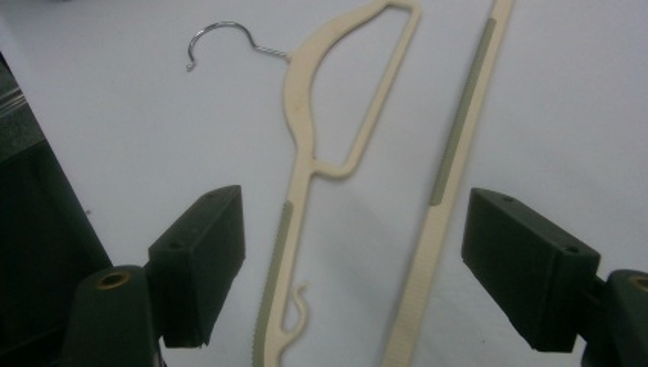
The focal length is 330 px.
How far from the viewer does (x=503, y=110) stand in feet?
0.67

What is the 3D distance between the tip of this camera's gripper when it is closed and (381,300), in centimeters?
7.7

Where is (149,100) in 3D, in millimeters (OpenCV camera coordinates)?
(-121, -58, 230)

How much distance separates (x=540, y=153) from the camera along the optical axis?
0.626 ft

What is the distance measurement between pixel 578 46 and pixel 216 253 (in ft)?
0.87

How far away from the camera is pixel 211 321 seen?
2.94 inches

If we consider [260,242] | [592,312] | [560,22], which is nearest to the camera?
[592,312]

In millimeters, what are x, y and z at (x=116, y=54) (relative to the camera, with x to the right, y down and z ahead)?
(-157, -98, 251)

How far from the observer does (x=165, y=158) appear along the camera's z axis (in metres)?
0.21

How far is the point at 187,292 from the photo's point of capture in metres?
0.07

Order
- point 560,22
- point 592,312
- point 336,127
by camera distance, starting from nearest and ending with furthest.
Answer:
point 592,312, point 336,127, point 560,22

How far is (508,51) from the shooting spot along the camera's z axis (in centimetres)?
22.4

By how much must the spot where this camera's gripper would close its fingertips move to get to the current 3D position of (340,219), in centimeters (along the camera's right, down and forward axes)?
(0.0, 1.3, 7.2)

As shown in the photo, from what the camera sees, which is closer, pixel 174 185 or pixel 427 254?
pixel 427 254

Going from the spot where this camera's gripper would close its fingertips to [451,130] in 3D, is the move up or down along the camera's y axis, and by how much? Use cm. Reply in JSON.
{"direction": "up", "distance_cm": 3.8}

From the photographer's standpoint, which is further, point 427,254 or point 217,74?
point 217,74

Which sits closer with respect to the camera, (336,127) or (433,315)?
(433,315)

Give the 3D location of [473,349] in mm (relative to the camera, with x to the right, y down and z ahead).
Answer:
(69, 77, 153)

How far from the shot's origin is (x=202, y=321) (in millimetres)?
70

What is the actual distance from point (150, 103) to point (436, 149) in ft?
0.63

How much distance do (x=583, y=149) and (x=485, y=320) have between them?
116mm

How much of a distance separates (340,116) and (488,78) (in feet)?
0.33

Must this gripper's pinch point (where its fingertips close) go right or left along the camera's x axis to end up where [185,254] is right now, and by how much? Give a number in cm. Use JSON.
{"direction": "left", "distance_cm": 3.6}

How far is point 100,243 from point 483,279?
0.656 feet

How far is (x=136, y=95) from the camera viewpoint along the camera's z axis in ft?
0.76

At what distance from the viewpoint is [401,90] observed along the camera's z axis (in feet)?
0.71

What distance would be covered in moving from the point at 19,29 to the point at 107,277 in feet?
1.06
